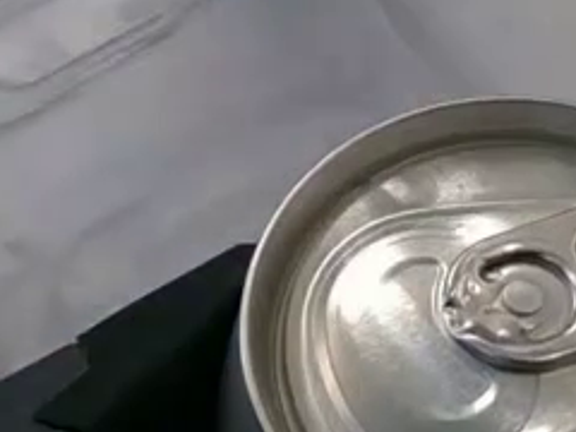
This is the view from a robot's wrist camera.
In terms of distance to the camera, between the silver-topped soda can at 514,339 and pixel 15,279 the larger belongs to pixel 15,279.
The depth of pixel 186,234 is 315 mm.
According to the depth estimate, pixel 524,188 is 88 mm from the camera.
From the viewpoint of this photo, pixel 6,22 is 378 mm away.
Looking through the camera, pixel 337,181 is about 91 mm away.
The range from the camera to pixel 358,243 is 87 mm.
